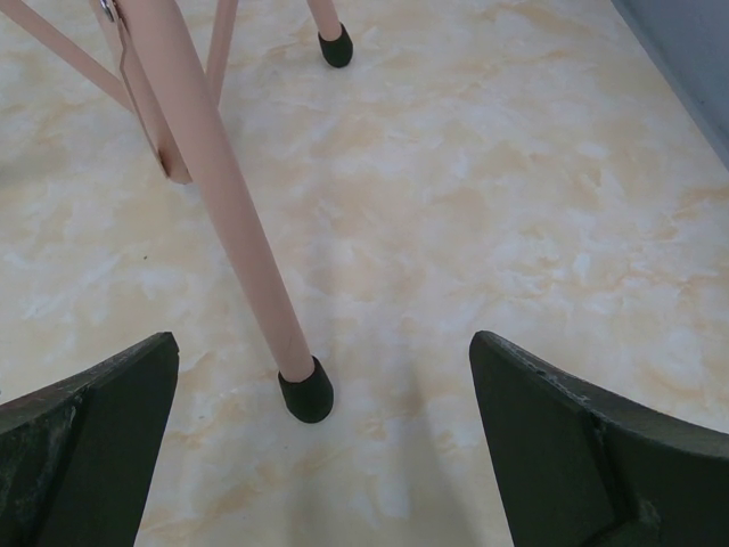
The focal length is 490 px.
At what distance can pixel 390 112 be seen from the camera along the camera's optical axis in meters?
0.302

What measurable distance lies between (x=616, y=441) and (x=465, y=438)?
131 millimetres

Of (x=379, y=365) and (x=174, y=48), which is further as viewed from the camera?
(x=379, y=365)

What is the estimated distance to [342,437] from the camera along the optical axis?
20.1 centimetres

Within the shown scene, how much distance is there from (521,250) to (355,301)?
0.288 feet

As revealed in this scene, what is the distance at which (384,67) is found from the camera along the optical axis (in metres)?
0.324

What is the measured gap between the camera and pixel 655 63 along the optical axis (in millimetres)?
329

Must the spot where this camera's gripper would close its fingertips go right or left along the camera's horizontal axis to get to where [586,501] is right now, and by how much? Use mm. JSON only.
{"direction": "right", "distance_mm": 50}

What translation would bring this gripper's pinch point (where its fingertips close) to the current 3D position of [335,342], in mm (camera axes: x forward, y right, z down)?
(75, -1, 10)

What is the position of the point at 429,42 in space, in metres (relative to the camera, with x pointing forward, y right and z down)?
(0.338, 0.044, -0.157)

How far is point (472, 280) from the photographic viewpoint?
0.241 meters

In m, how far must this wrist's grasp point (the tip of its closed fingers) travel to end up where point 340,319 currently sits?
0.081

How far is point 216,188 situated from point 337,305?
0.367ft

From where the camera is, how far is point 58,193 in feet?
0.875

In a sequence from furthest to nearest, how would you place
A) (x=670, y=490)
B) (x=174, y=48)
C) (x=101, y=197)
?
(x=101, y=197)
(x=174, y=48)
(x=670, y=490)

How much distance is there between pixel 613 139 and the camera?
0.960 feet

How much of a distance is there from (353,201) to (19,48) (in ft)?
0.906

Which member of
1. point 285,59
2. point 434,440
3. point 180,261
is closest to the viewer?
point 434,440

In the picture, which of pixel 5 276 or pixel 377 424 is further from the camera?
pixel 5 276

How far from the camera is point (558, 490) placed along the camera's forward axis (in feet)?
0.314

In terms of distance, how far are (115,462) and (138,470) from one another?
0.049 feet

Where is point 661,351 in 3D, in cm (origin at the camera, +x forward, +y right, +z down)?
(22.4, 13.1, 3.5)

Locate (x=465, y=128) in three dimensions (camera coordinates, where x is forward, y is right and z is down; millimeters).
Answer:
(296, 59, -86)

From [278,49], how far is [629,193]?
0.237 meters

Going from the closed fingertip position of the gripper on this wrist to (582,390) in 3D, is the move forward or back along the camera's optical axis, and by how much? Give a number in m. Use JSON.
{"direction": "back", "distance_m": 0.044}

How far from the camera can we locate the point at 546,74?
0.321 m
